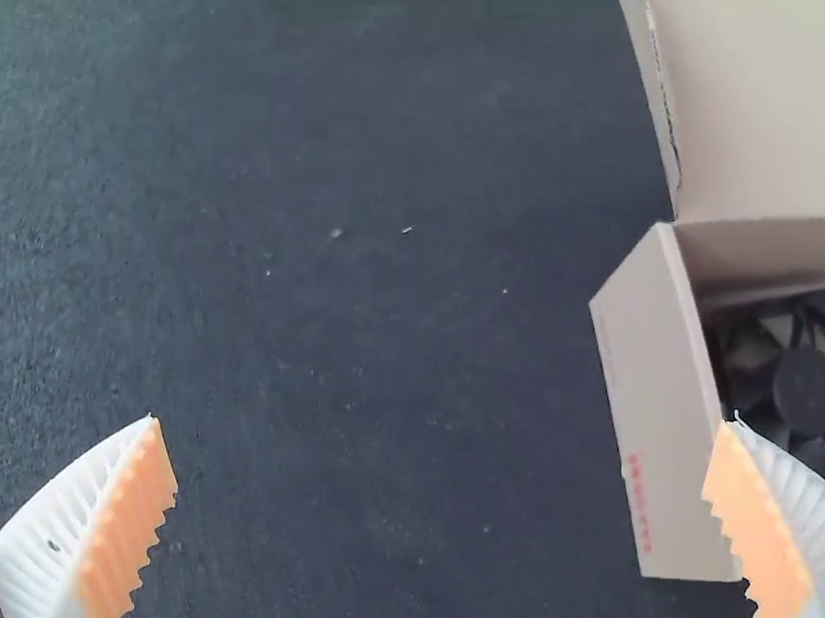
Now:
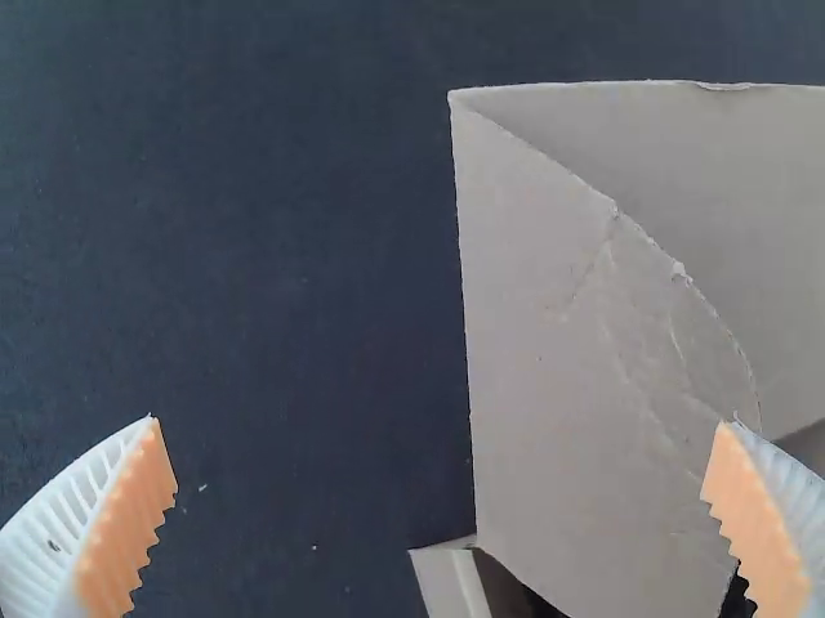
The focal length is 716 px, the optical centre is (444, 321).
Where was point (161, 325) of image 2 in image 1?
[382, 106]
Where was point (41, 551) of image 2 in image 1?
on the gripper
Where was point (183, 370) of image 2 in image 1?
[400, 140]
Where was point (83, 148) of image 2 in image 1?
out of view
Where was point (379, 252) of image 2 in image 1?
[569, 79]
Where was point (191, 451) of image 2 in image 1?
[401, 202]
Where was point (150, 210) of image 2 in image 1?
[374, 26]
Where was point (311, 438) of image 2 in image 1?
[509, 203]
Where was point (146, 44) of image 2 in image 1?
out of view
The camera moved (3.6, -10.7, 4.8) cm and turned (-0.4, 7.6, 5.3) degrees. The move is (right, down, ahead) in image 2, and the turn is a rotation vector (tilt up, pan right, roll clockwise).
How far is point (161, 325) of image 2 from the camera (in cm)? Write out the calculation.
In image 1: (382, 106)
Lens distortion: too large to triangulate
Estimated depth: about 28.7 cm
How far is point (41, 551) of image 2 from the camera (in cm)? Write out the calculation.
In image 1: it moves with the camera, so can't triangulate
Estimated depth: about 8.5 cm
